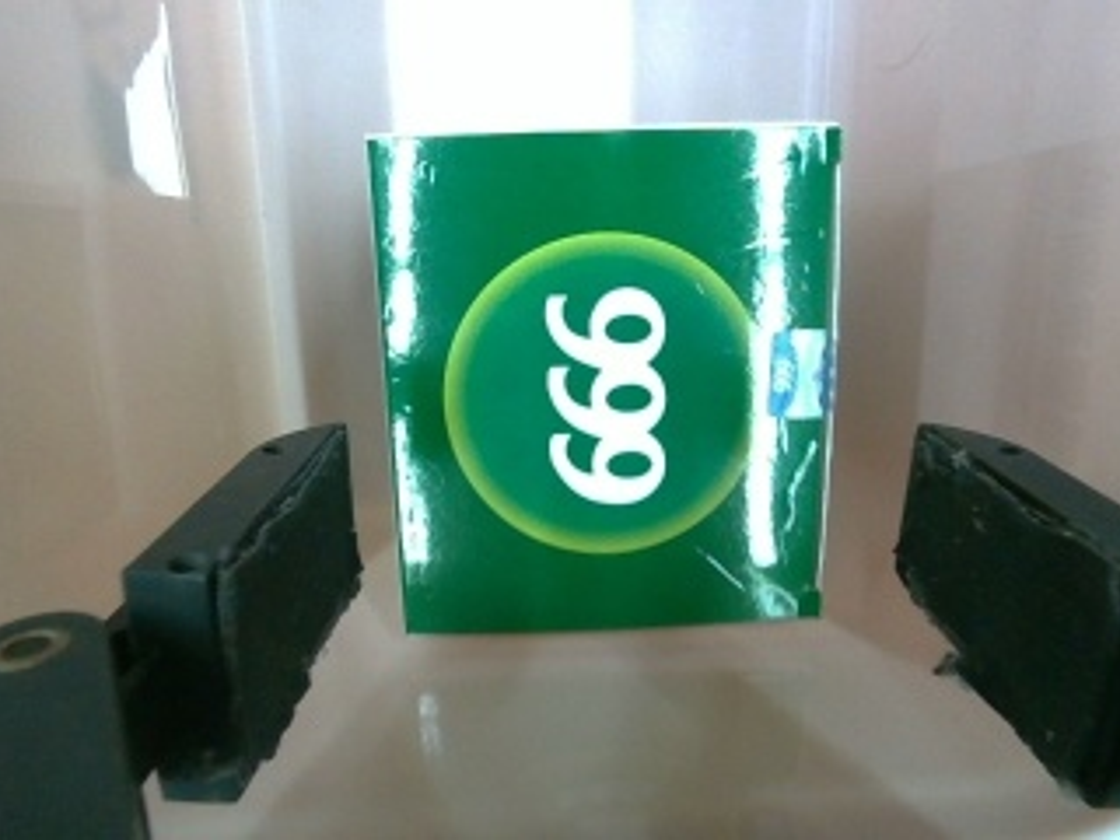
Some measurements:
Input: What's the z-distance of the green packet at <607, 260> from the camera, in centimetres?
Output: about 12.3 cm
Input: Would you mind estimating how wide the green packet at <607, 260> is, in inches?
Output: about 2.9 in
